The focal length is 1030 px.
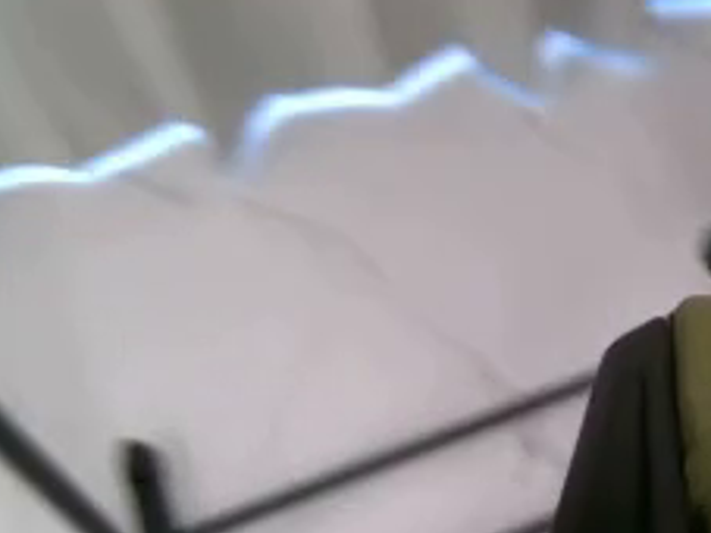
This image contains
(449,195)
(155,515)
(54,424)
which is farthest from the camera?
(449,195)

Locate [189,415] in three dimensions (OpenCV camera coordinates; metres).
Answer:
(-0.181, 0.171, 1.207)

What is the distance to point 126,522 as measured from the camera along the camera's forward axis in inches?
44.61

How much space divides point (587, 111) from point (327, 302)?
464mm

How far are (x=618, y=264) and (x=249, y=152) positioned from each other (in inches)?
20.67

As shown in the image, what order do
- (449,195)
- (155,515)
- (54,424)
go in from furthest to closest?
(449,195) > (54,424) > (155,515)

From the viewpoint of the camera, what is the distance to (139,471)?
113.0 centimetres

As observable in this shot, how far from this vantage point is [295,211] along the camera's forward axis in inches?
54.19

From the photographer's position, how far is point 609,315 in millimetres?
1187

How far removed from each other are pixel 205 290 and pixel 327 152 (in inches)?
10.34

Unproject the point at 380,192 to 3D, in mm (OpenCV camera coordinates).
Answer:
(39, -95, 1375)

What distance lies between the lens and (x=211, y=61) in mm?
1355

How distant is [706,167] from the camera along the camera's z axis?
51.84 inches

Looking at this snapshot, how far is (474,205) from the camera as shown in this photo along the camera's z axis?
133.8 centimetres

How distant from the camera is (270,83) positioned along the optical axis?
1.443 meters

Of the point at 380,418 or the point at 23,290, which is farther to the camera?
the point at 23,290

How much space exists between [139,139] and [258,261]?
262 millimetres

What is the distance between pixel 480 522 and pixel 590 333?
0.269 m

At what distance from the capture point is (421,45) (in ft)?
4.758

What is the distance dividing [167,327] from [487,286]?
1.260 ft

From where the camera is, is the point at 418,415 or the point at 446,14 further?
the point at 446,14

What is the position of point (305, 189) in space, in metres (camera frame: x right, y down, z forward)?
(-0.057, -0.098, 1.398)
